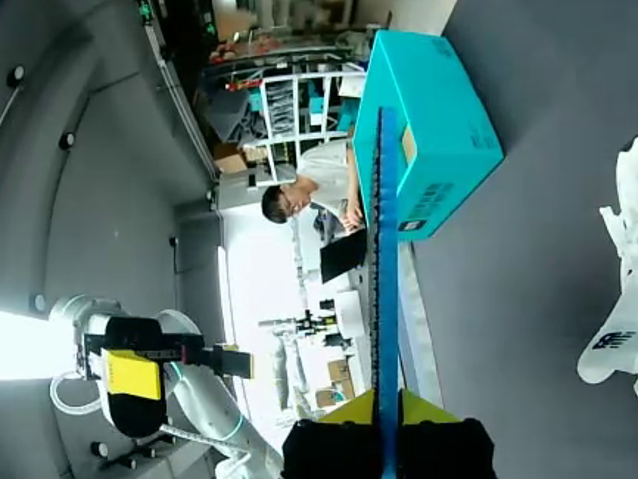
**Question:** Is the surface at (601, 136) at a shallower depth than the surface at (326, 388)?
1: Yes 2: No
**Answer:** 1

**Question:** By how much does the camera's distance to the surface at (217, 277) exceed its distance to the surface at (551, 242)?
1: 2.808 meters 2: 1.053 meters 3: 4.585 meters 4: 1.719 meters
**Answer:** 3

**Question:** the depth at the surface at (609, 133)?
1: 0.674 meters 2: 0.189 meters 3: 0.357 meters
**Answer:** 2

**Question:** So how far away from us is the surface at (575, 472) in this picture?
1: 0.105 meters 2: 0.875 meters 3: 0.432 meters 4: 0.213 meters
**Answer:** 4

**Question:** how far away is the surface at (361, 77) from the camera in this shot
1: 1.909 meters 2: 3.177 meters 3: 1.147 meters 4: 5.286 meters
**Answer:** 2

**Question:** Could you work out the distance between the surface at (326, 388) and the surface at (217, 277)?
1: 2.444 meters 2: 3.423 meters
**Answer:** 1

